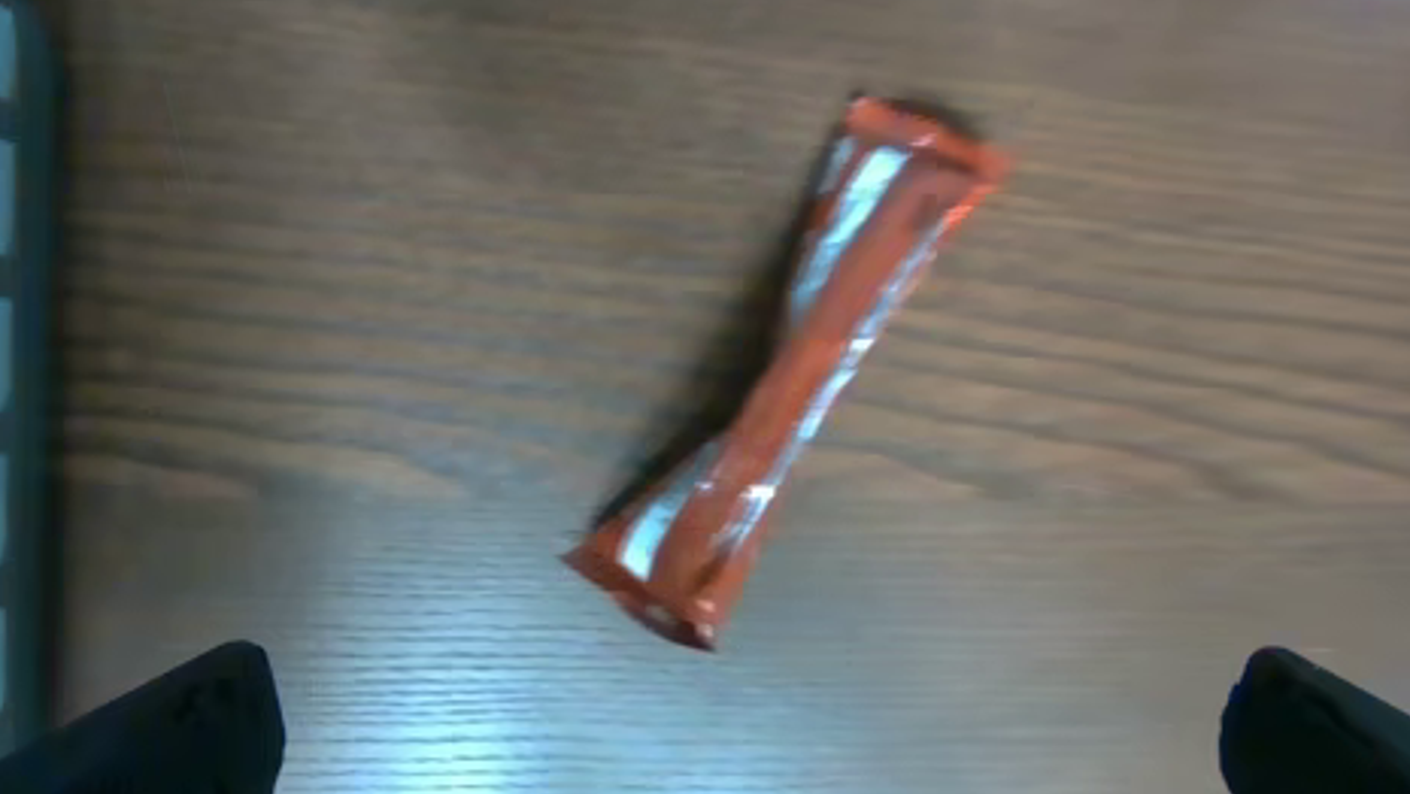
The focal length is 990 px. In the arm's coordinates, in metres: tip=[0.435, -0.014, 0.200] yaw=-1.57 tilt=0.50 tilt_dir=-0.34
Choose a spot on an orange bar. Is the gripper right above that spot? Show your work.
Orange bar: at (908, 180)
Going straight down, the gripper lands at: (625, 471)
Gap right in the image: about 0.080 m
Gap up in the image: about 0.087 m
Image right, in the arm's axes = (cos(yaw), sin(yaw)) = (cos(-1.57), sin(-1.57)) = (0.001, -1.000)
Image up, in the arm's axes = (-sin(yaw), cos(yaw)) = (1.000, 0.001)
Move = gap right * image right + gap up * image up = 0.080 * (0.001, -1.000) + 0.087 * (1.000, 0.001) = (0.087, -0.080) m
Goal = tip + move = (0.435, -0.014) + (0.087, -0.080) = (0.522, -0.094) m
Distance to move = sqrt(0.087^2 + (-0.080)^2) = 0.118 m
Lined up (within 0.02 m)? 0.118 >= 0.02, so no
